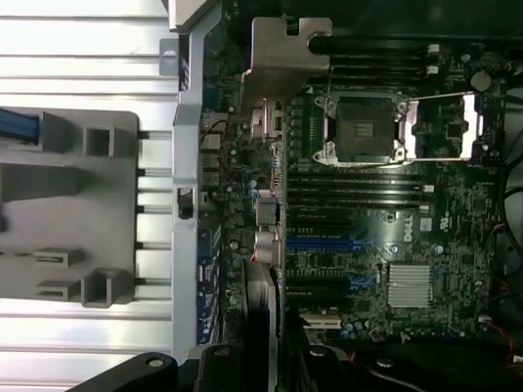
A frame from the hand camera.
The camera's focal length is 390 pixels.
Operator: Camera-to-processor socket @ [363, 130] range? Answer in cm. Return JSON.
Robot: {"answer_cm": 39.3}
Operator: Camera-to-surface at [359, 320] range? Answer in cm. Return JSON.
Robot: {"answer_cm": 40.4}
Operator: Camera-to-surface at [159, 112] range? Answer in cm. Return JSON.
Robot: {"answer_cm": 40.7}
